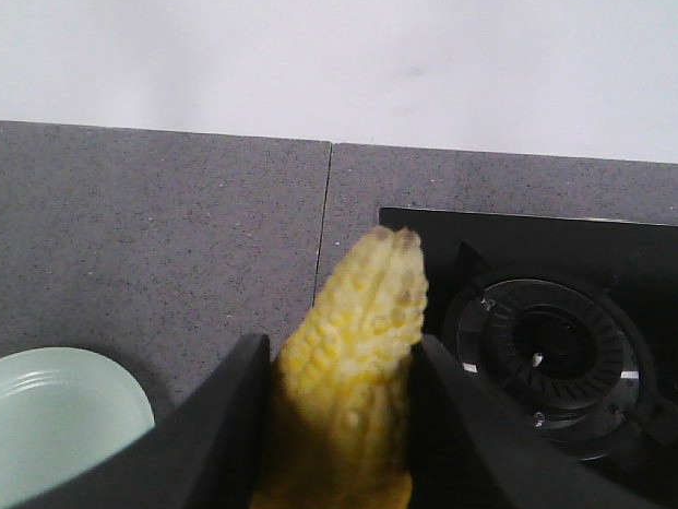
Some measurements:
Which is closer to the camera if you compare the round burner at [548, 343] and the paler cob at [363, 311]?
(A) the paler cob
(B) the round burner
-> A
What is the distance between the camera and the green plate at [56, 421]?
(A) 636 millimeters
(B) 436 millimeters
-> B
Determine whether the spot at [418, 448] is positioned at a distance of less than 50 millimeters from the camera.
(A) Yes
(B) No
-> B
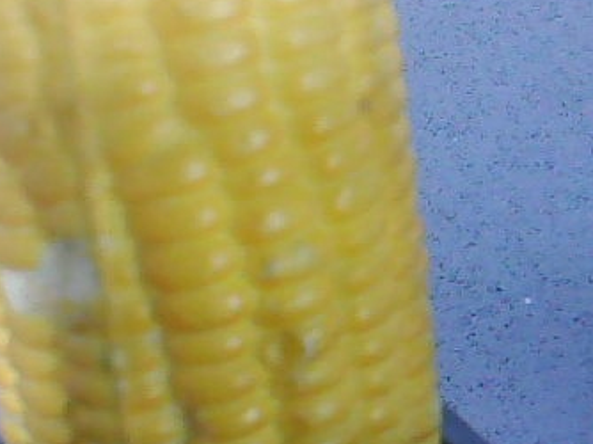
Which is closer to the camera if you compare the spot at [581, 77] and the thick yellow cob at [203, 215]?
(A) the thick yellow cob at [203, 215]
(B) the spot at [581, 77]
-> A
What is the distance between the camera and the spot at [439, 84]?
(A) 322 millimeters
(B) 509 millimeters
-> B
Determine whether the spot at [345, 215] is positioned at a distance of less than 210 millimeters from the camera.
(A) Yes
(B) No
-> A
